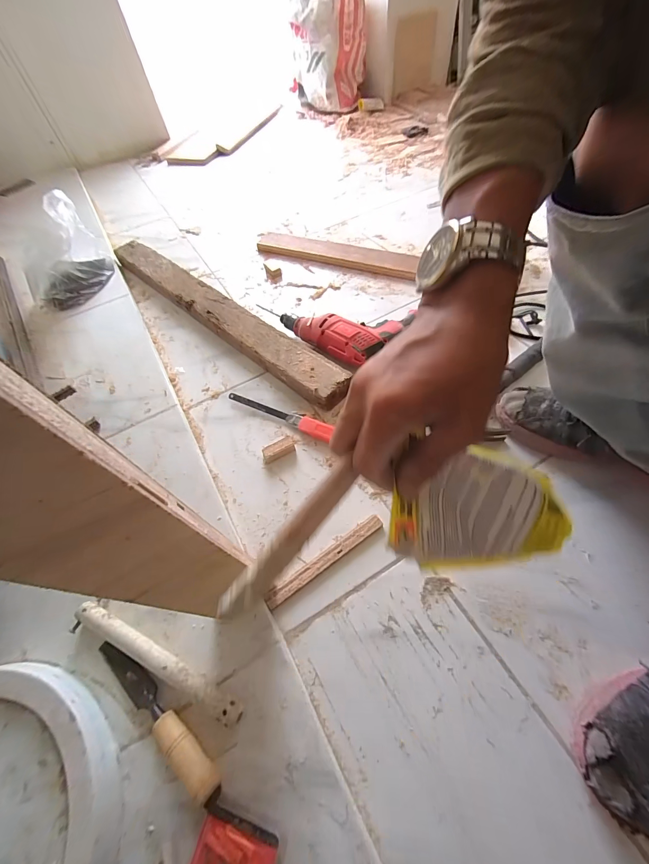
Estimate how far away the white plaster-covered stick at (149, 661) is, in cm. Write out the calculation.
Edges: (80, 608), (240, 719)
Actual size across the view ≈ 21.8 cm
Size in the image = √((240 - 80)² + (719 - 608)²) = 195 px
Focal length ≈ 320 px
Distance from the camera = focal length × actual size / size in the image = 320 × 21.8 / 195 = 35.8 cm
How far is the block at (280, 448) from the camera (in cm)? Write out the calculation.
Edges: (262, 458), (295, 441)
Actual size across the view ≈ 6.0 cm
Size in the image = √((295 - 262)² + (458 - 441)²) = 37 px
Distance from the camera = focal length × actual size / size in the image = 320 × 6.0 / 37 = 51.9 cm
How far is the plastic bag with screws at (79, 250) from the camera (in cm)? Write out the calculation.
Edges: (61, 190), (60, 310)
Actual size across the view ≈ 27.4 cm
Size in the image = √((61 - 60)² + (310 - 190)²) = 120 px
Distance from the camera = focal length × actual size / size in the image = 320 × 27.4 / 120 = 73.1 cm
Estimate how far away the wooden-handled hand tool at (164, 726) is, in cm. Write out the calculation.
Edges: (104, 641), (216, 802)
Actual size across the view ≈ 20.2 cm
Size in the image = √((216 - 104)² + (802 - 641)²) = 196 px
Distance from the camera = focal length × actual size / size in the image = 320 × 20.2 / 196 = 33.0 cm
